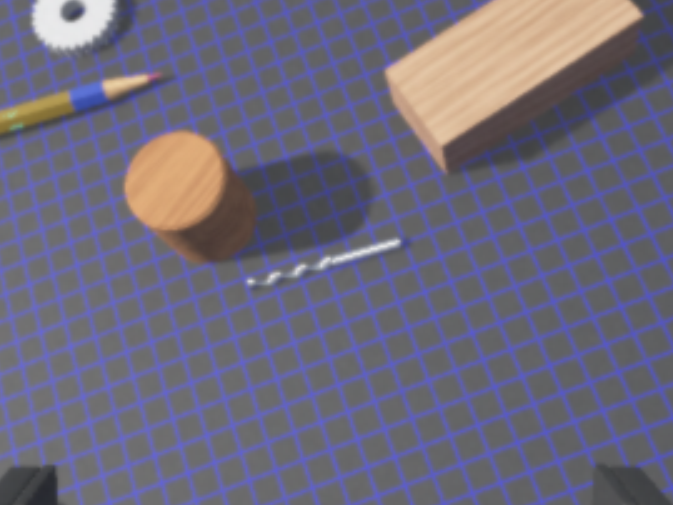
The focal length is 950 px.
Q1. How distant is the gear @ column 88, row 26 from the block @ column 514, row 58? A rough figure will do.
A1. 19 centimetres

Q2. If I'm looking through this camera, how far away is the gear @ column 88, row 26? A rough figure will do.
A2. 41 centimetres

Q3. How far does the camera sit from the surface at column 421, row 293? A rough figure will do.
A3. 36 centimetres

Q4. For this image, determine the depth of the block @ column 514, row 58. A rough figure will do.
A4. 35 centimetres

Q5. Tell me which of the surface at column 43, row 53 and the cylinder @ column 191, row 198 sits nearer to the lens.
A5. the cylinder @ column 191, row 198

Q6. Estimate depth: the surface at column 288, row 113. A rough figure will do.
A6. 39 centimetres

